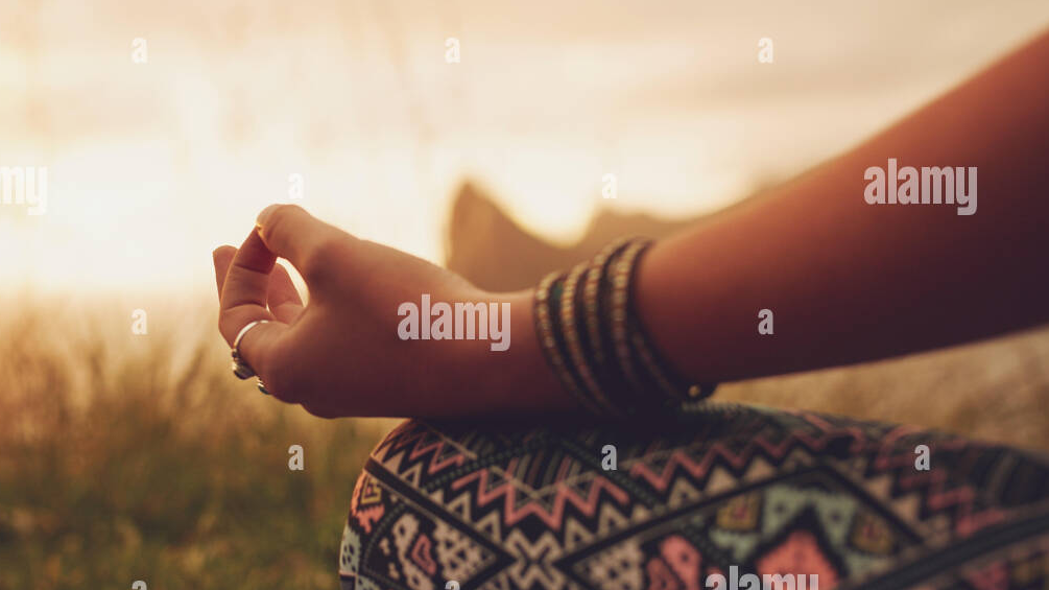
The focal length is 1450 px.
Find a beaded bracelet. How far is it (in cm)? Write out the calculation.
Location: (606, 336)
Opposite edges: (570, 268), (645, 409)
Span in the image = sqrt((645 - 570)**2 + (409 - 268)**2) = 160 px
True span ~ 6.4 cm
Depth = focal length * true span / span in the image = 1450 * 6.4 / 160 = 58.0 cm
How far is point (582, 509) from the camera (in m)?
0.587
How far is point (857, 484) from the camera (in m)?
0.547
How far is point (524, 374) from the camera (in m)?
0.605
